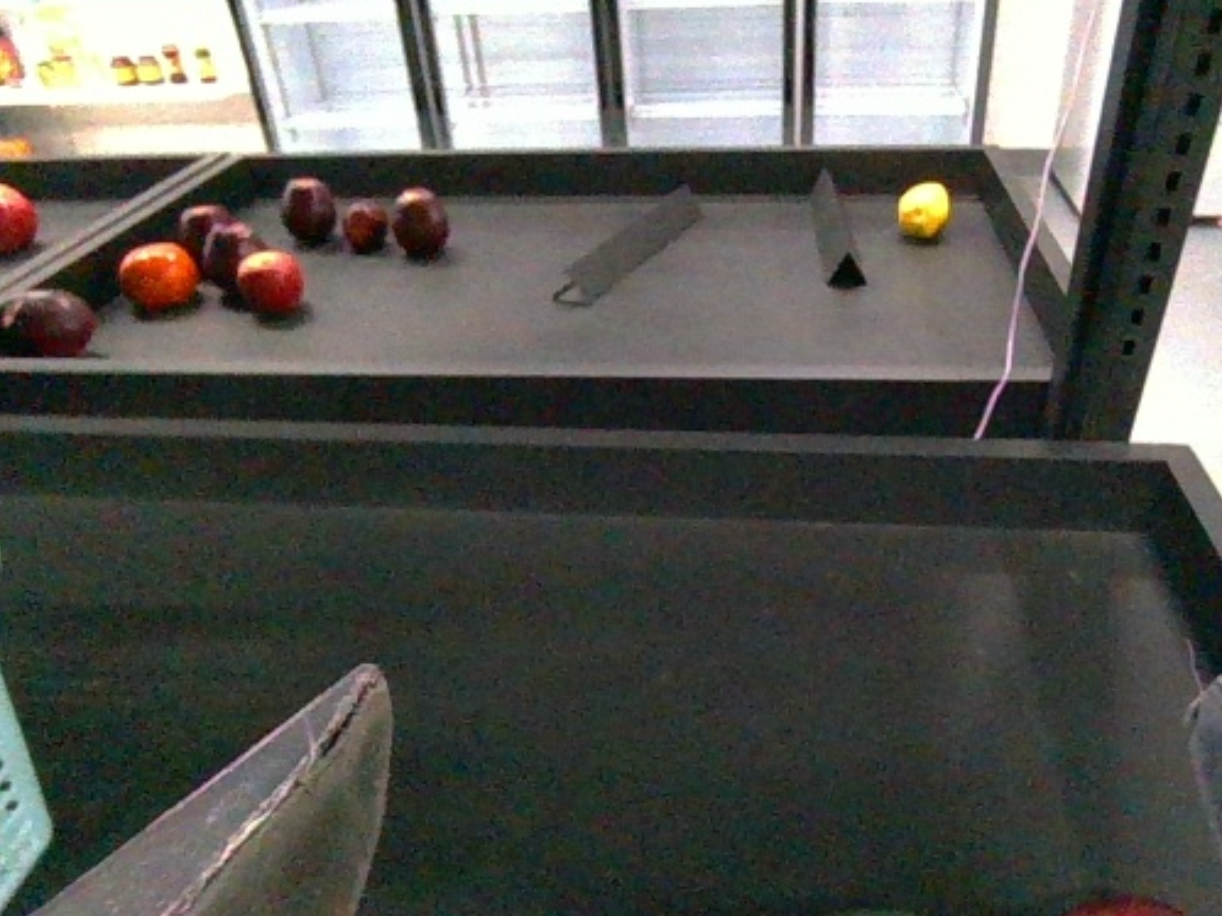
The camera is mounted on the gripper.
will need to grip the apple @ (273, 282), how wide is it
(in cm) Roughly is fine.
8
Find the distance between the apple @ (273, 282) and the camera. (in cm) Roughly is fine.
120
